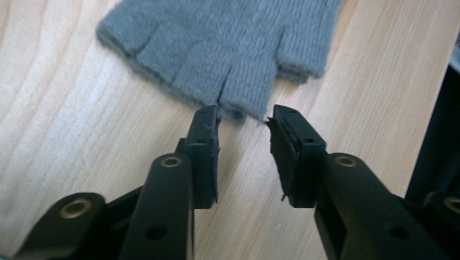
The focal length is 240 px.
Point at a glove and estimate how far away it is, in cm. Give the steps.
Location: (213, 48)
Endpoints: (127, 60), (326, 60)
Size in pixels = 326 - 127 = 199 px
Physical size ~ 11.3 cm
Depth = focal length * physical size / size in pixels = 240 * 11.3 / 199 = 13.6 cm
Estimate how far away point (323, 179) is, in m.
0.077
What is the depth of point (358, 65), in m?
0.157
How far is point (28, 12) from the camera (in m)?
0.123
